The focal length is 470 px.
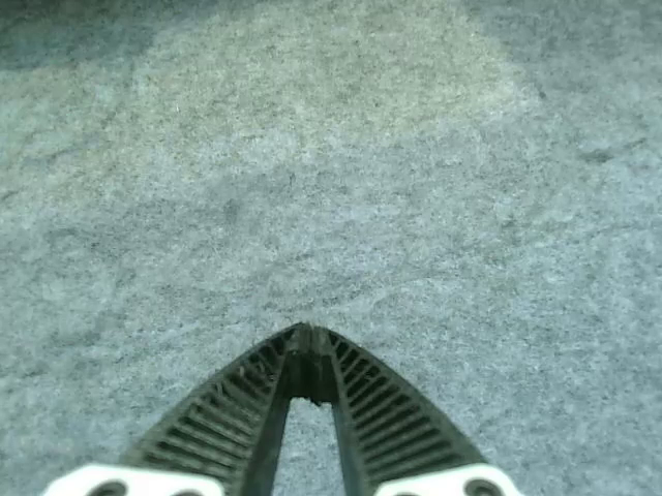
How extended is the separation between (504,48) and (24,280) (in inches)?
9.60

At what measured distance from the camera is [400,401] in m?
0.093

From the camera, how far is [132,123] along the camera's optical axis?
224 mm

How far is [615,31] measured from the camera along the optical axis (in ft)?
0.776

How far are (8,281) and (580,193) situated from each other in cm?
24.2

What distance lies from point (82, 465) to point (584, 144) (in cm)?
23.8

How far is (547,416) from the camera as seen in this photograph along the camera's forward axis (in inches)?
6.46

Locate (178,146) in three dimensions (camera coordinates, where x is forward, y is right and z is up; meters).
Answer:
(0.217, -0.076, 0.048)

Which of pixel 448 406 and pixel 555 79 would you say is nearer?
pixel 448 406

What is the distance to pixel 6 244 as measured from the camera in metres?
0.200

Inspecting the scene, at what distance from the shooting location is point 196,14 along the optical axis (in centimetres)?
25.3

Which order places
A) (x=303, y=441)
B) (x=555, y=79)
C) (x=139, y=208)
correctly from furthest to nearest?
1. (x=555, y=79)
2. (x=139, y=208)
3. (x=303, y=441)

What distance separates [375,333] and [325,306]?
22 millimetres

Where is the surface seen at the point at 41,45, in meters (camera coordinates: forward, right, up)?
(0.248, -0.160, 0.108)

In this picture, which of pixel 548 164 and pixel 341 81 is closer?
pixel 548 164

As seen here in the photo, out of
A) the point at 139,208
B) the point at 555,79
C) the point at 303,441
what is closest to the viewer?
the point at 303,441

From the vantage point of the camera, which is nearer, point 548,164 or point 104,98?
point 548,164

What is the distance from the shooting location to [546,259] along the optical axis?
18.8cm

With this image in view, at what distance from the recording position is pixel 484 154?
0.209m

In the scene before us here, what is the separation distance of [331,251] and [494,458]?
96 mm

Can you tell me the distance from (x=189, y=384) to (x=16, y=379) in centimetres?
6.7

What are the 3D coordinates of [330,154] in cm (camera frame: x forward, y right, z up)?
(21.3, -0.5, 4.3)

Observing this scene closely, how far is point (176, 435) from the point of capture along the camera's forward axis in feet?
0.269
